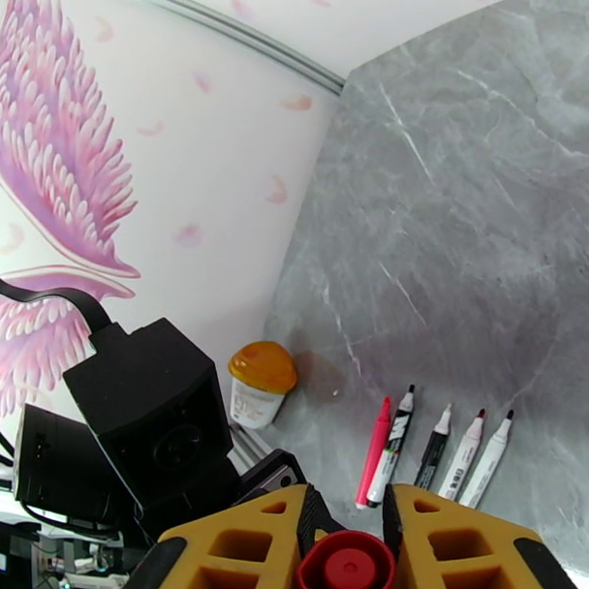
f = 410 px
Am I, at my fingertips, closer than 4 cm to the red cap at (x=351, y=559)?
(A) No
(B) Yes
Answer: B
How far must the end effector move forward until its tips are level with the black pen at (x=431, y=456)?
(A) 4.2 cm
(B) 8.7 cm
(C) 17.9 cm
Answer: C
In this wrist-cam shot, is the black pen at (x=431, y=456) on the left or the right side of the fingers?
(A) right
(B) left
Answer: A
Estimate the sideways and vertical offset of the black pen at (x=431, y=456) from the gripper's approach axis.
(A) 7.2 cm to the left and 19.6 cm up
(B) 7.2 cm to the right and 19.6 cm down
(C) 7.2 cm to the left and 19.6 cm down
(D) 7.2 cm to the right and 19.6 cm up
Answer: B
